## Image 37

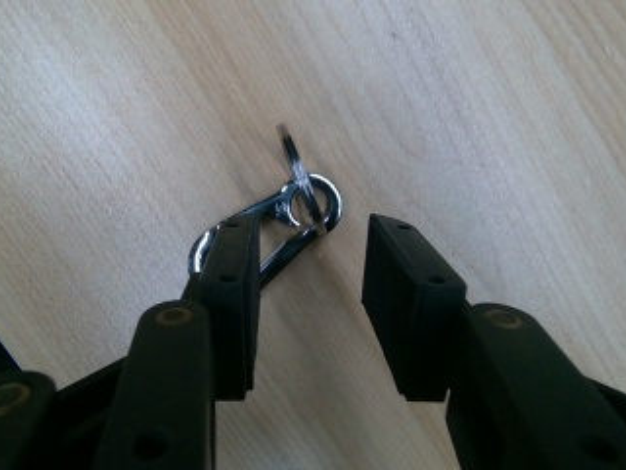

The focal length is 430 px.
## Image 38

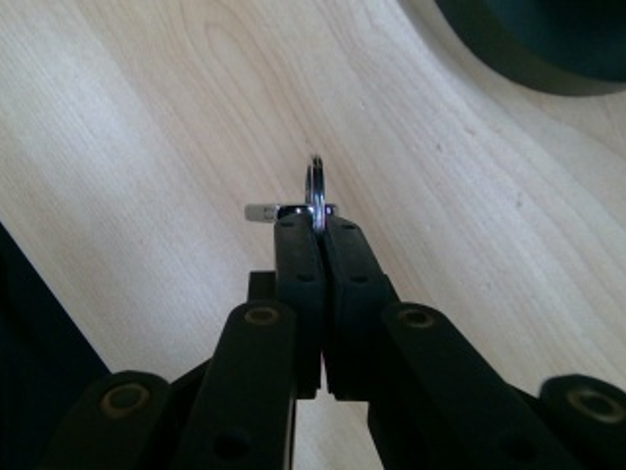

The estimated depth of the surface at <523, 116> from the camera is 20.6 cm.
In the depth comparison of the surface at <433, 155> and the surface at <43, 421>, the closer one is the surface at <433, 155>.
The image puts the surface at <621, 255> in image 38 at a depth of 21.7 cm.
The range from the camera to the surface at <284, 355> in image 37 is 12.8 cm.
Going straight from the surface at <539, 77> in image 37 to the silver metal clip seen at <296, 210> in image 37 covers 8.0 cm.
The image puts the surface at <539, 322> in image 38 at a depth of 21.8 cm.
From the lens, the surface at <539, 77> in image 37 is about 12.8 cm away.
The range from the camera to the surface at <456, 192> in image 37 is 12.9 cm.
